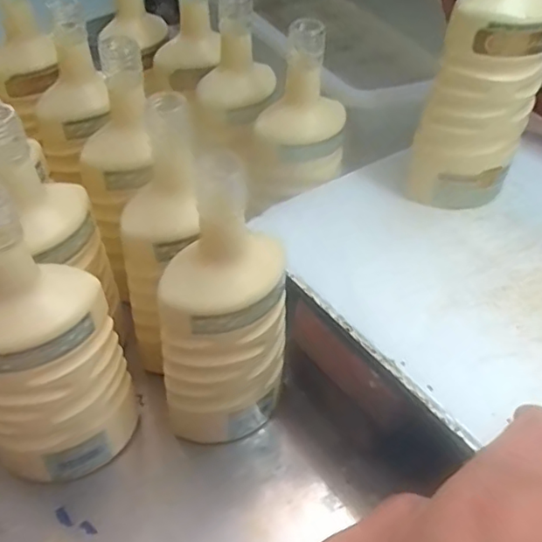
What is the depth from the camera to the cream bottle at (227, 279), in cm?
42.0
